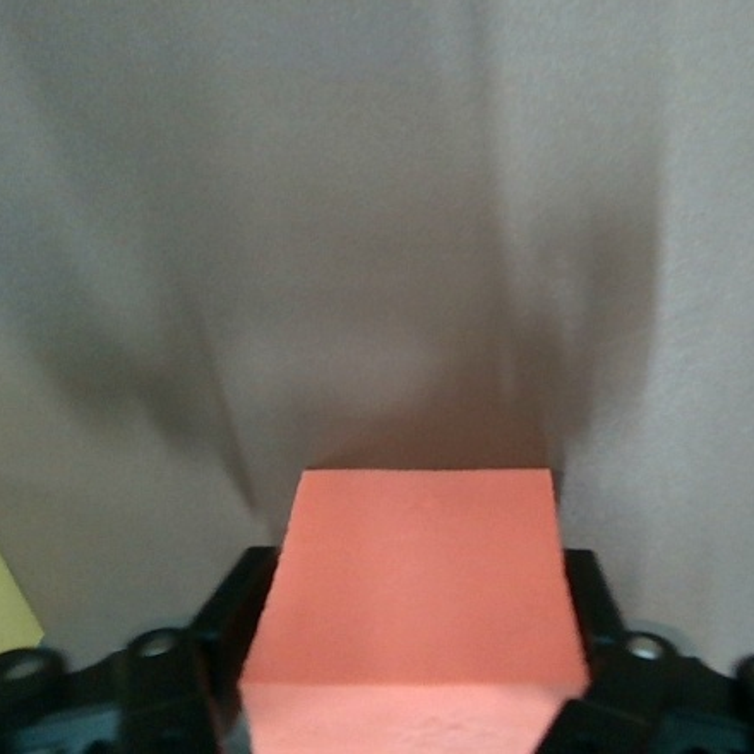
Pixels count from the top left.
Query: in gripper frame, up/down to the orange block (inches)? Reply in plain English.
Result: You need 0.6 inches up.
